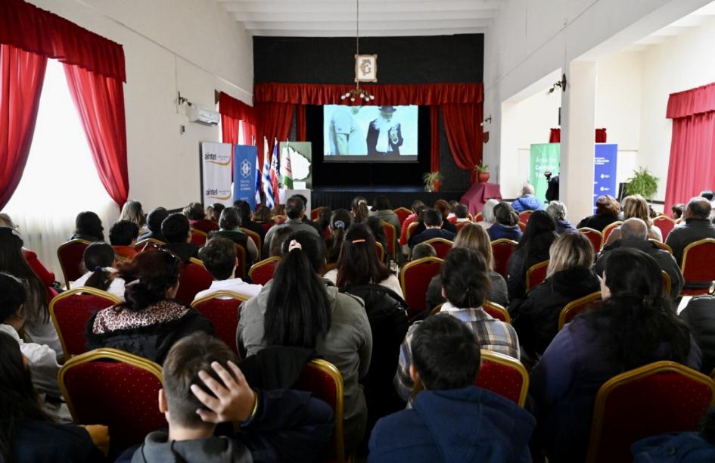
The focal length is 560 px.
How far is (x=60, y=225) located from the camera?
6.13 meters

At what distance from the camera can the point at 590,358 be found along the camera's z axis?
1.92 meters

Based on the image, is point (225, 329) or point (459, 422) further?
point (225, 329)

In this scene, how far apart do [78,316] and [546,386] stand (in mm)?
2218

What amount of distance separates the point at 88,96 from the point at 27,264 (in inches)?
162

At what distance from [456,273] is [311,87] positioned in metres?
12.7

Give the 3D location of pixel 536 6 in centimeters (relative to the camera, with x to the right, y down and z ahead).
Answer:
(301, -379, 937)

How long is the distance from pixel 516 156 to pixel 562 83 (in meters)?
4.50

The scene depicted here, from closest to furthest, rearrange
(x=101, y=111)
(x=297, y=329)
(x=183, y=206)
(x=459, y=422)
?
(x=459, y=422) < (x=297, y=329) < (x=101, y=111) < (x=183, y=206)

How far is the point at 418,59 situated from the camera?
46.6 ft

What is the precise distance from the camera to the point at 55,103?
614 cm

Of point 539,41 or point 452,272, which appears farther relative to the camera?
point 539,41

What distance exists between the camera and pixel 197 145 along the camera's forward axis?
10219 mm

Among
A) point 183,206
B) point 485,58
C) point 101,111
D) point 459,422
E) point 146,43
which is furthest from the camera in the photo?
point 485,58

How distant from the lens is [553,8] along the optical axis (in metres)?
8.50

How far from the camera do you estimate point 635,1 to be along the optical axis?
574 centimetres

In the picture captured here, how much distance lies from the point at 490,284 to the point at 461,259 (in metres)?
0.16

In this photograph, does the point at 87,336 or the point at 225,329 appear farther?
the point at 225,329

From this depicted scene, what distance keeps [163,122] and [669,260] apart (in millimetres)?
7351

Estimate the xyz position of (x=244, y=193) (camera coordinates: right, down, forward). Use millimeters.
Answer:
(-2371, -804, 11688)

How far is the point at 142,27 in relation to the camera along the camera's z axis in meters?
7.79

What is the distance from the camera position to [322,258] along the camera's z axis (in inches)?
112

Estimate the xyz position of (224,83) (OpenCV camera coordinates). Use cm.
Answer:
(-283, -314, 1181)
